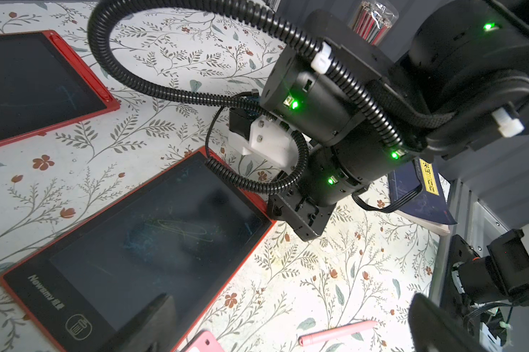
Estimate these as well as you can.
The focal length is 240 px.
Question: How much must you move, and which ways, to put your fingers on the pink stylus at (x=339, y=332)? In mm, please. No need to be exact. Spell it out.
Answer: Fifty-nine millimetres to the right, two hundred ten millimetres down, one hundred fourteen millimetres forward

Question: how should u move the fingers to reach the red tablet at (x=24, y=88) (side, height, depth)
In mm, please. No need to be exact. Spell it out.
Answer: Three hundred three millimetres to the left, forty-one millimetres up, two hundred twenty-one millimetres forward

